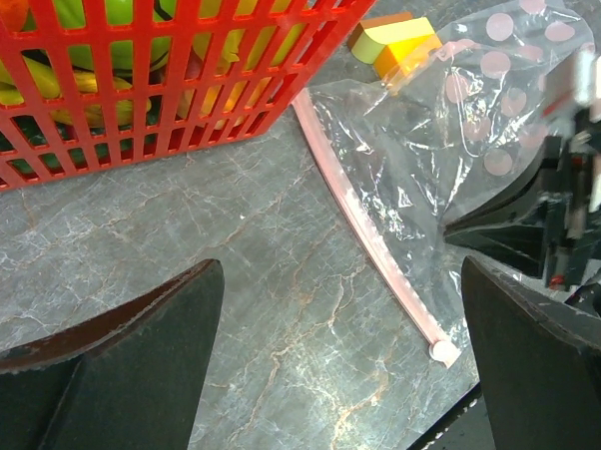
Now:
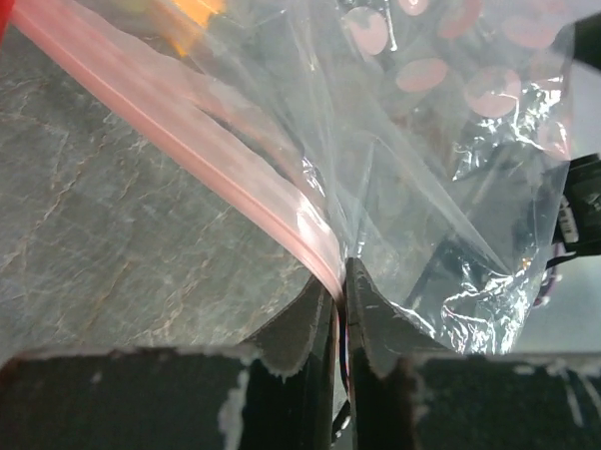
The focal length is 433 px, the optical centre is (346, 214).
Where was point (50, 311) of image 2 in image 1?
[286, 242]
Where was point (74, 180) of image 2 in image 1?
[314, 164]
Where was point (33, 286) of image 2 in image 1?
[280, 224]
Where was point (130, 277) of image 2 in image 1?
[335, 235]
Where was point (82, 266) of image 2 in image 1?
[309, 220]
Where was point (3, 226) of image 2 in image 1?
[272, 183]
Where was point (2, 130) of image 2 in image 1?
[281, 126]
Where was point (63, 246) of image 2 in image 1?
[300, 204]
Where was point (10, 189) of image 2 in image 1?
[279, 162]
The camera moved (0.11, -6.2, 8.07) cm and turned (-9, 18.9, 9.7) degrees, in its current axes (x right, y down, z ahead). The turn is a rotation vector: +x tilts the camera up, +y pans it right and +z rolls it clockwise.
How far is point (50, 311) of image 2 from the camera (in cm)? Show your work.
Same point in image 1: (286, 242)
Lens distortion: small
With the camera's turn undone = (286, 242) rotated by (9, -18.9, -9.7) degrees = (128, 197)
Disparity in y = 197 - 311 = -114 px
Pixels from centre = 197 - 214 = -17 px
Depth = (focal length * move down - pixels from centre * move ahead) / disparity = (433 * (-6.2) - (-17) * 8.07) / (-114) = (-2684.6 - (-137.19)) / (-114) = -2547.41 / (-114) = 22.3 cm
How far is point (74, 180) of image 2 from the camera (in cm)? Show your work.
Same point in image 1: (314, 164)
Lens distortion: small
With the camera's turn undone = (314, 164) rotated by (9, -18.9, -9.7) degrees = (142, 105)
Disparity in y = 105 - 180 = -75 px
Pixels from centre = 105 - 214 = -109 px
Depth = (focal length * move down - pixels from centre * move ahead) / disparity = (433 * (-6.2) - (-109) * 8.07) / (-75) = (-2684.6 - (-879.63)) / (-75) = -1804.97 / (-75) = 24.1 cm
